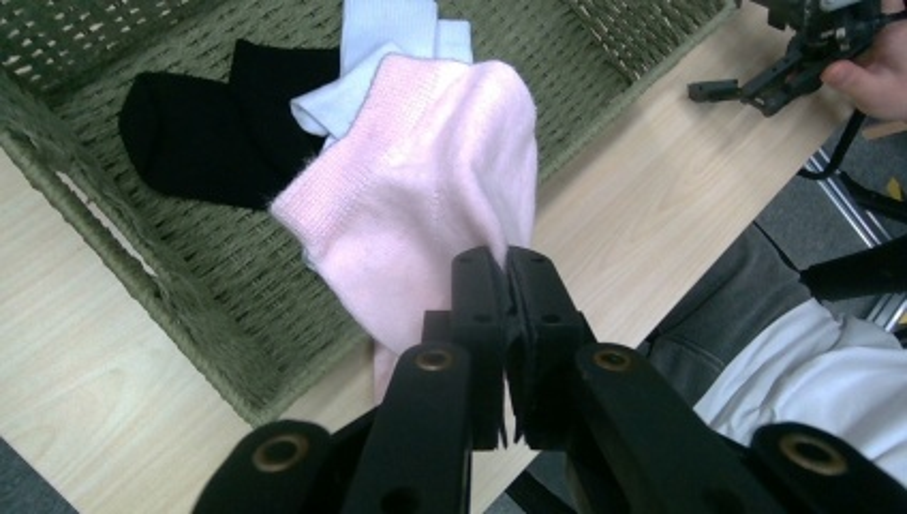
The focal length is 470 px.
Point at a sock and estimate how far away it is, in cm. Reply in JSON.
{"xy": [197, 159], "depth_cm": 31.0}
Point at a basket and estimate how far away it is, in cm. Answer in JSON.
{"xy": [202, 258], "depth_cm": 31.4}
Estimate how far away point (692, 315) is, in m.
0.51
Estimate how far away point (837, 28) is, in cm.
35.2
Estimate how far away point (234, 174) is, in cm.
31.6
